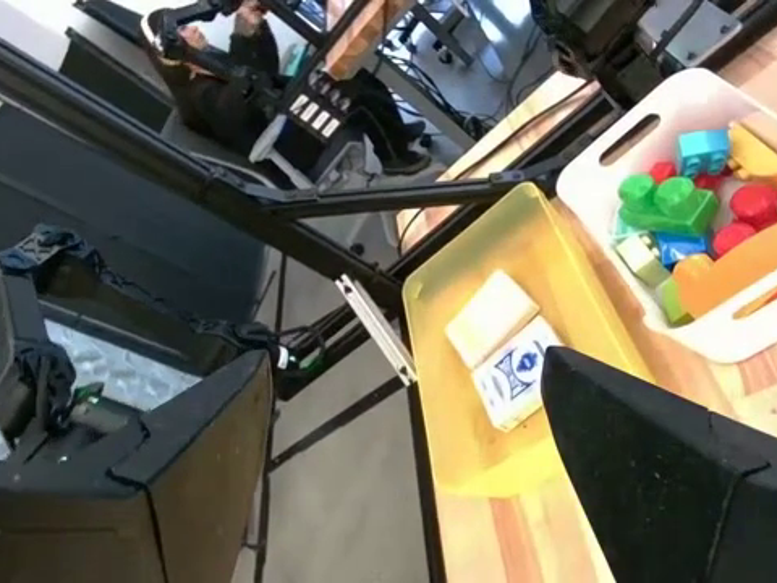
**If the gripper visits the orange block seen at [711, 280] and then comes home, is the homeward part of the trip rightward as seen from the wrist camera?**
no

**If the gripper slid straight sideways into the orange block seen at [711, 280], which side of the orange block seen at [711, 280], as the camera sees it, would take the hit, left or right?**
left

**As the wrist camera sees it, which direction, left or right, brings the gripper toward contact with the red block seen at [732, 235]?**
right

